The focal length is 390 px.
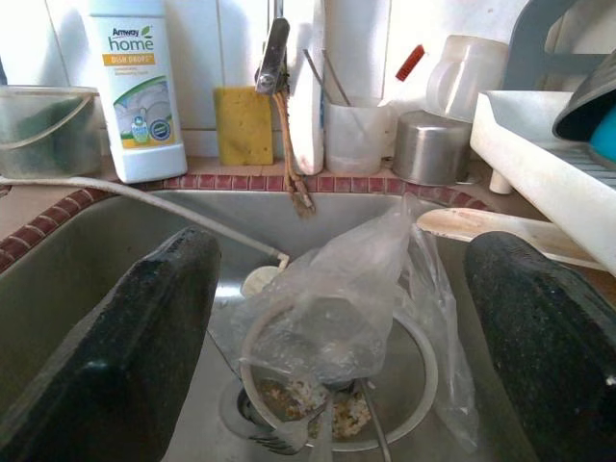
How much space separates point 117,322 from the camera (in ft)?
0.197

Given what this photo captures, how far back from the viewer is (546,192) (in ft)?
0.891

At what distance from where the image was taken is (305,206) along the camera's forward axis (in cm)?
43.8

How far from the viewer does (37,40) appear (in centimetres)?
43.9

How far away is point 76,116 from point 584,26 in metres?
0.518

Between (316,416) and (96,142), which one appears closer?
(316,416)

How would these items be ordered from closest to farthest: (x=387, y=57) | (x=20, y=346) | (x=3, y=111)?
(x=20, y=346) < (x=3, y=111) < (x=387, y=57)

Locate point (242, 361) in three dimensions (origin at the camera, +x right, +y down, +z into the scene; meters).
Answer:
(-0.055, 0.114, 0.327)

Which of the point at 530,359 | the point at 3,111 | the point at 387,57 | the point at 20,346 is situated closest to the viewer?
the point at 530,359

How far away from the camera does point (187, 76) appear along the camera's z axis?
449 millimetres

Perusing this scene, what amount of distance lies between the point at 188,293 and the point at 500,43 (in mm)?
432

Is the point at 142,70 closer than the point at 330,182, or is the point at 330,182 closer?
the point at 142,70

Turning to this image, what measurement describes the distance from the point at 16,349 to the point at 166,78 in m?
0.269

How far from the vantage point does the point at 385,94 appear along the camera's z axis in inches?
17.66

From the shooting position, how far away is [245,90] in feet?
1.428

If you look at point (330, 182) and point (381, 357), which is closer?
point (381, 357)

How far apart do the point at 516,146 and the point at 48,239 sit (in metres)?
0.402

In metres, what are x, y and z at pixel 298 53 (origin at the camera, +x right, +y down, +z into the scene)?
(-0.009, -0.168, 0.378)

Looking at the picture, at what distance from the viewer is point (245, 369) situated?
0.323 m

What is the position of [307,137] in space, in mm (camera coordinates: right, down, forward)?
(0, -96, 420)

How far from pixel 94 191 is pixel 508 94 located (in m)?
0.437

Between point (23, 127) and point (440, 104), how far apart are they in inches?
16.46

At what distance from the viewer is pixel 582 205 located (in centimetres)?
23.6
